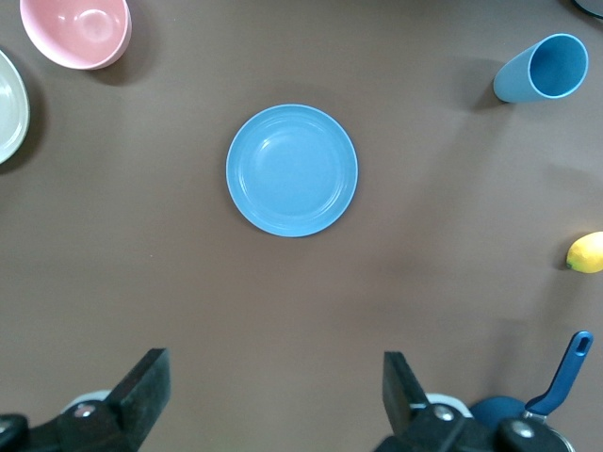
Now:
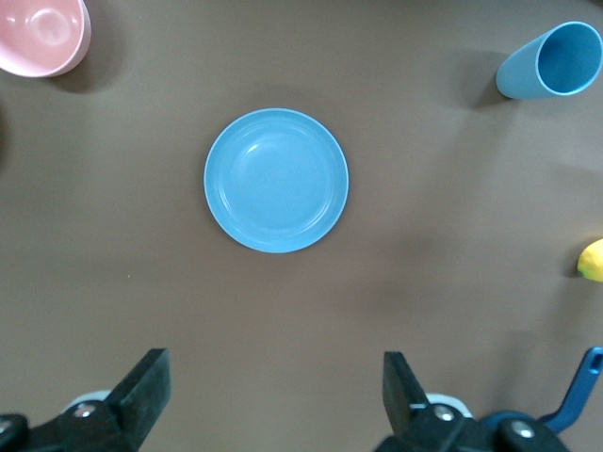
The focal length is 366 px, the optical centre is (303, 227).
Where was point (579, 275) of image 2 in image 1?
[568, 267]
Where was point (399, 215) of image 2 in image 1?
[403, 206]
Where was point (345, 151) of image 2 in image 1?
[355, 145]
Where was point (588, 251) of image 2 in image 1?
[576, 245]
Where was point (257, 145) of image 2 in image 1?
[275, 137]
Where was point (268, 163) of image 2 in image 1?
[284, 154]
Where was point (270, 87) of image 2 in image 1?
[289, 85]
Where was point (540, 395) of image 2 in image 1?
[531, 382]
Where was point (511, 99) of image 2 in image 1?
[506, 102]
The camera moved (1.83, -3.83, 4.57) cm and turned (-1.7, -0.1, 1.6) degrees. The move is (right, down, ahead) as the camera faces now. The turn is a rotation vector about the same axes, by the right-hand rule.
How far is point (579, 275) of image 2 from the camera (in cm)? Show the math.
Same point in image 1: (568, 267)
Lens distortion: small
Corrected for the turn = (568, 267) rotated by (1.7, 0.1, -1.6) degrees = (569, 249)
Parallax in y = 249 − 275 = -26 px
Pixels from centre = 249 − 227 = 22 px
Depth = (focal length × move down − pixels from centre × move ahead) / parallax = (366 × (-3.83) − 22 × 4.57) / (-26) = (-1401.78 − 100.54) / (-26) = -1502.32 / (-26) = 57.8 cm
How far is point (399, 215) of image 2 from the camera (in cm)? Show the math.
Same point in image 1: (403, 206)
Lens distortion: small
Corrected for the turn = (403, 206) rotated by (1.7, 0.1, -1.6) degrees = (403, 192)
Parallax in y = 192 − 215 = -23 px
Pixels from centre = 192 − 227 = -35 px
Depth = (focal length × move down − pixels from centre × move ahead) / parallax = (366 × (-3.83) − (-35) × 4.57) / (-23) = (-1401.78 − (-159.95)) / (-23) = -1241.83 / (-23) = 54.0 cm
